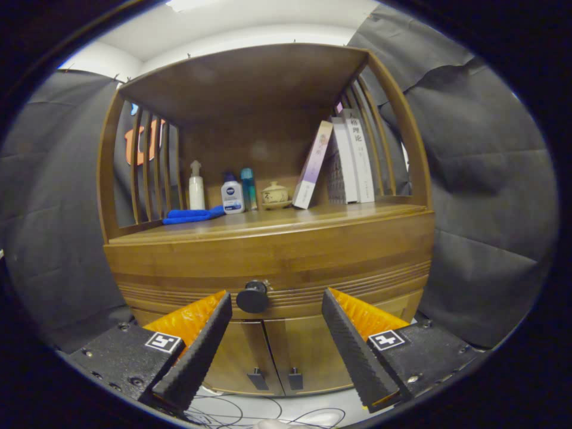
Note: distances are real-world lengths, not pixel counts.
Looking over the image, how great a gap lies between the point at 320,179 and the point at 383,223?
0.37 m

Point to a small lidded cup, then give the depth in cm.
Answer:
(275, 196), 50.4 cm

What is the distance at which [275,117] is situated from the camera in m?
0.55

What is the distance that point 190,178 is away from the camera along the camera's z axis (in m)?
0.52

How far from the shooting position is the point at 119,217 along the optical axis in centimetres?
81.4

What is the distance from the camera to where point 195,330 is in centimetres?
8.0

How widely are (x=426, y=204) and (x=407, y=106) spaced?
0.19 metres

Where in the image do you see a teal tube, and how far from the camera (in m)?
(248,187), 0.549 m

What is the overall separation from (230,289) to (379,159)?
1.319 ft

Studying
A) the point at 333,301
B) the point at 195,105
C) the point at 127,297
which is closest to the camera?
the point at 333,301

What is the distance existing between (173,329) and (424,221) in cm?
31.6

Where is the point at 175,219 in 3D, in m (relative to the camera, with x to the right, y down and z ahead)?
(-0.275, 0.014, 0.422)

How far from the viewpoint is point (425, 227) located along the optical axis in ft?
0.75

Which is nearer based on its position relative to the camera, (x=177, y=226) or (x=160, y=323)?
(x=160, y=323)

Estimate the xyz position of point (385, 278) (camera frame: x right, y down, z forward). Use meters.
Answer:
(0.145, 0.104, 0.234)

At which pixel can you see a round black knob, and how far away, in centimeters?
(253,297), 19.7 centimeters

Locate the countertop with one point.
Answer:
(272, 221)

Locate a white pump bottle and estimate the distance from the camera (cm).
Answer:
(195,186), 52.1 cm

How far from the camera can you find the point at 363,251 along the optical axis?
232mm

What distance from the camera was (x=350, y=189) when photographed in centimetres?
41.9

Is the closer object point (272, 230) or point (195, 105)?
point (272, 230)

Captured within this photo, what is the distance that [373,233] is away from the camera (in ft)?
0.75

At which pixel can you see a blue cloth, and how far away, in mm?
(193, 215), 432 mm
